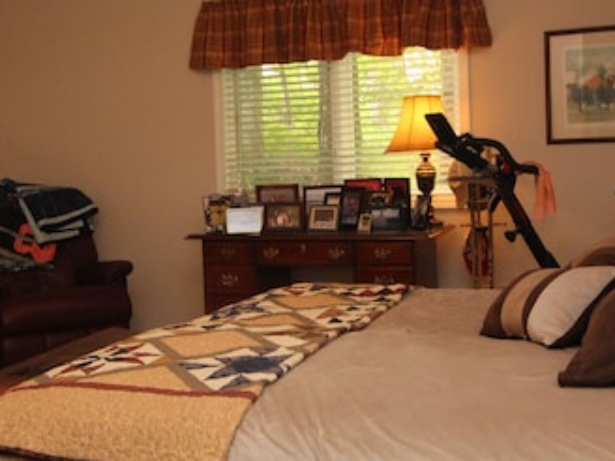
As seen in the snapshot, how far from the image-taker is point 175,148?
17.6ft

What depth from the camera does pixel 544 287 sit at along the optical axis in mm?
2338

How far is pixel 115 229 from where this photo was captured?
554 centimetres

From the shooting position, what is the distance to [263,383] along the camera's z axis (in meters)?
1.90

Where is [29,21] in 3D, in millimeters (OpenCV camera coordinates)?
(-1948, -1464, 5609)

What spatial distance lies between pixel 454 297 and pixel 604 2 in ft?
7.46

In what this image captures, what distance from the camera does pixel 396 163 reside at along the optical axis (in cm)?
498

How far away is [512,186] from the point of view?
416 centimetres

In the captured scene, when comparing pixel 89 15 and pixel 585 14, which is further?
pixel 89 15

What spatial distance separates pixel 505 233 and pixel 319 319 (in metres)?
2.04

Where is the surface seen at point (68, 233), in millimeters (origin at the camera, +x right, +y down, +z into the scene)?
(-1537, 19, 5217)

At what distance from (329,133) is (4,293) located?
215cm

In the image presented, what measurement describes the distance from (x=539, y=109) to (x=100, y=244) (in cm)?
295

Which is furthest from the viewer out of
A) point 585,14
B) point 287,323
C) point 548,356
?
point 585,14

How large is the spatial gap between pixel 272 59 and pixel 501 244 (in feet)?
5.67

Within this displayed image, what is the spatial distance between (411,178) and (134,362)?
3.07 metres

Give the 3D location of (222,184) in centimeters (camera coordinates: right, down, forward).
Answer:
(-55, -30, 532)

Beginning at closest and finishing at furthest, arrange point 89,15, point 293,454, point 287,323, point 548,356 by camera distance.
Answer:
point 293,454 → point 548,356 → point 287,323 → point 89,15

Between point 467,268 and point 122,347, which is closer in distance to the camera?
point 122,347

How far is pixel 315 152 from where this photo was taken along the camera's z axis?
516 cm

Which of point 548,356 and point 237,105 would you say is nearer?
point 548,356

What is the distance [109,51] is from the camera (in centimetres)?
544

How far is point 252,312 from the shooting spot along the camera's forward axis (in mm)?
2861
